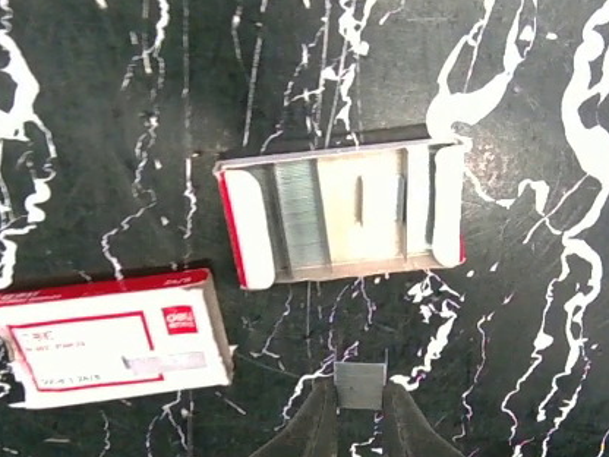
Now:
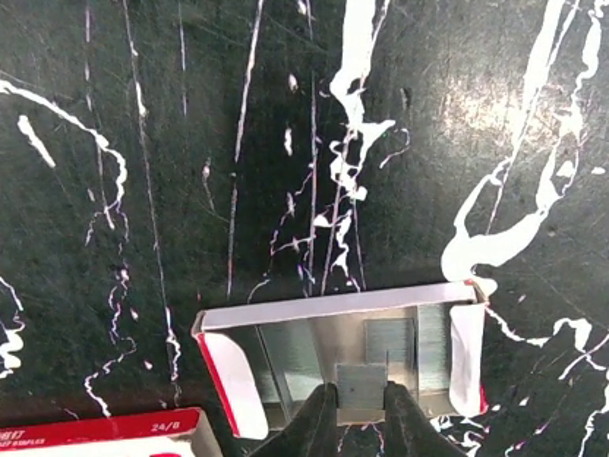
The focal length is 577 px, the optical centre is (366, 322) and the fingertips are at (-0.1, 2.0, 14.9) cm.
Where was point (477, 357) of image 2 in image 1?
[457, 210]
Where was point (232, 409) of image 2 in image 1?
[242, 258]
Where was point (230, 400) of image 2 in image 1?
[242, 244]
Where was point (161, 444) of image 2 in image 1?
[174, 295]
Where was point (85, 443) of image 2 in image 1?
[100, 295]
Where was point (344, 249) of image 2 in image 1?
[347, 103]
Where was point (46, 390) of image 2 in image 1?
[64, 248]
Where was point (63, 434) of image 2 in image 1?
[78, 291]
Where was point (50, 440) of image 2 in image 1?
[66, 295]
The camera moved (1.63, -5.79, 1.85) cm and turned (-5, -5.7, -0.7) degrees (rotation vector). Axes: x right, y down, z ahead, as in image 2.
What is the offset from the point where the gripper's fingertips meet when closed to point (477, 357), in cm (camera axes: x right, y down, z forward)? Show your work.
Match in image 1: (457, 210)
Lens distortion: small
Without the rotation = (457, 210) rotated by (5, 5.7, 0.7) degrees = (521, 155)
Disparity in y = 155 − 357 = -202 px
Pixels from centre = 155 − 322 = -167 px
Depth = (focal length × move down − pixels from centre × move ahead) / disparity = (577 × (-5.79) − (-167) × 1.85) / (-202) = (-3340.83 − (-308.95)) / (-202) = -3031.88 / (-202) = 15.0 cm
Right of the camera = (x − centre x) × depth / focal length = (477 − 366) × 15.0 / 577 = 2.9 cm
Down from the camera = (y − centre y) × depth / focal length = (357 − 322) × 15.0 / 577 = 0.9 cm
Offset = (right, down, depth) − fingertips = (2.9, 0.9, 15.0) − (-0.1, 2.0, 14.9) = (3.0, -1.1, 0.1) cm
Would closing now pinch that exact spot? maybe
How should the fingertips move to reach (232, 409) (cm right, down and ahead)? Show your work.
Match in image 1: (242, 258)
Lens distortion: small
Without the rotation = (242, 258) rotated by (5, 5.7, 0.7) degrees = (301, 207)
Disparity in y = 207 − 409 = -202 px
Pixels from centre = 207 − 322 = -115 px
Depth = (focal length × move down − pixels from centre × move ahead) / disparity = (577 × (-5.79) − (-115) × 1.85) / (-202) = (-3340.83 − (-212.75)) / (-202) = -3128.08 / (-202) = 15.5 cm
Right of the camera = (x − centre x) × depth / focal length = (232 − 366) × 15.5 / 577 = -3.6 cm
Down from the camera = (y − centre y) × depth / focal length = (409 − 322) × 15.5 / 577 = 2.3 cm
Offset = (right, down, depth) − fingertips = (-3.6, 2.3, 15.5) − (-0.1, 2.0, 14.9) = (-3.5, 0.3, 0.6) cm
Would closing now pinch that exact spot? maybe
